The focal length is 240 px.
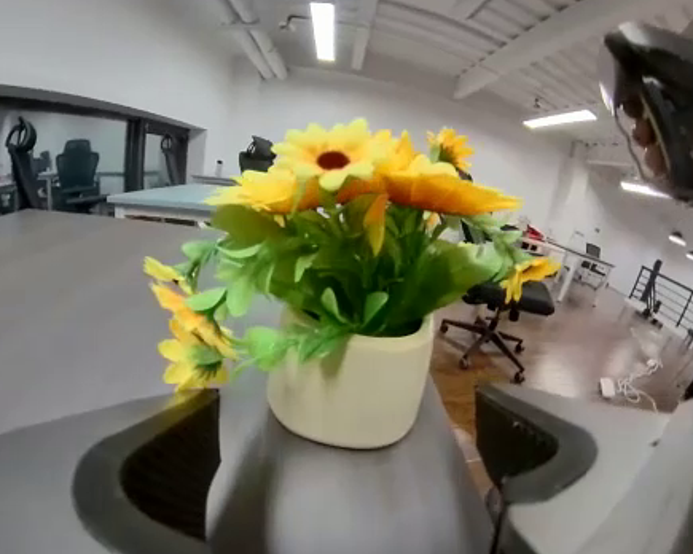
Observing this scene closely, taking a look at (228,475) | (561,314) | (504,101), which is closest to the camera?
(228,475)

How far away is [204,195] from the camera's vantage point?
973mm

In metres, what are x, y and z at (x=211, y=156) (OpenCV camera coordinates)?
(-1.912, -1.680, 2.909)

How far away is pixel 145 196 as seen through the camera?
778 mm

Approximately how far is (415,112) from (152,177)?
149.50 inches

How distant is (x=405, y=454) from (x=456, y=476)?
0.035 meters

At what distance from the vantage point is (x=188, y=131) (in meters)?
2.587

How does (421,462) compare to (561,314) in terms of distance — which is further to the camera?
(561,314)

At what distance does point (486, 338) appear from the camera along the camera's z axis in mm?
1418

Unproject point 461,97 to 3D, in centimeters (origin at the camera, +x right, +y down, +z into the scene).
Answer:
(179.5, -283.3, 301.7)

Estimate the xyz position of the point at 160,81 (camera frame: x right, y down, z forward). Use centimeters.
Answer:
(-179.8, -184.7, 155.9)

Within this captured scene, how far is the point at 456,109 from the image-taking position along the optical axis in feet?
10.543

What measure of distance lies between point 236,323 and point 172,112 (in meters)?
2.981

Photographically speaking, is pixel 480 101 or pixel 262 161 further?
pixel 480 101

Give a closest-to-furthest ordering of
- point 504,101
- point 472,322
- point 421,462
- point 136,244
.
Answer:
point 421,462 < point 136,244 < point 472,322 < point 504,101

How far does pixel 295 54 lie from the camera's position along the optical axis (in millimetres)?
2808

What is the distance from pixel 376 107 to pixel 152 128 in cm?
306.3

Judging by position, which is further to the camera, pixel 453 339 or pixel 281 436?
pixel 453 339

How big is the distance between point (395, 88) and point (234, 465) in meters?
4.338

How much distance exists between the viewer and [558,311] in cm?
236.9

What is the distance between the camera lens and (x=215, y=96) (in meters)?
2.560

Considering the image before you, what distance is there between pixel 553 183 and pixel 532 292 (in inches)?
175.11

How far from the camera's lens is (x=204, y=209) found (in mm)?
780
